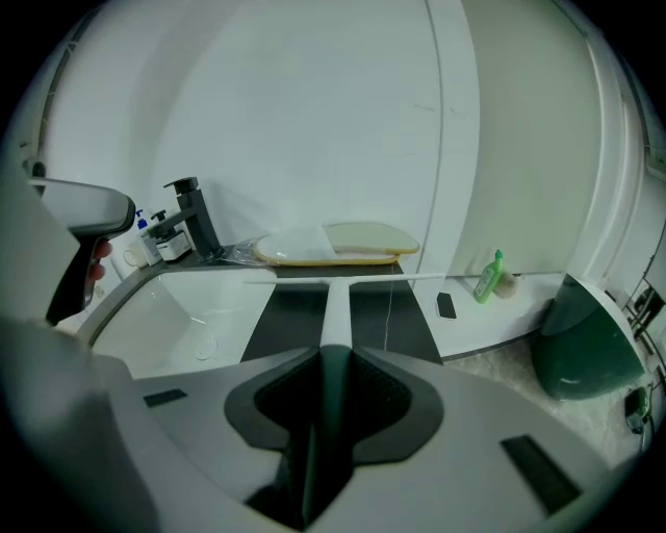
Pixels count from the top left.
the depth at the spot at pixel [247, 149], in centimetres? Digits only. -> 24.3
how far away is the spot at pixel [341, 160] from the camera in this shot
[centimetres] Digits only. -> 26.0
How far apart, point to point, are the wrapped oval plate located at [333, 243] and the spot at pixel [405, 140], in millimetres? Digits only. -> 236
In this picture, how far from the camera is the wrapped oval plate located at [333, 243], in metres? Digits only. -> 0.251
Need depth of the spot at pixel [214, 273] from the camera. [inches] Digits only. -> 11.0
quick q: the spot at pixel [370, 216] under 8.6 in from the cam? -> No
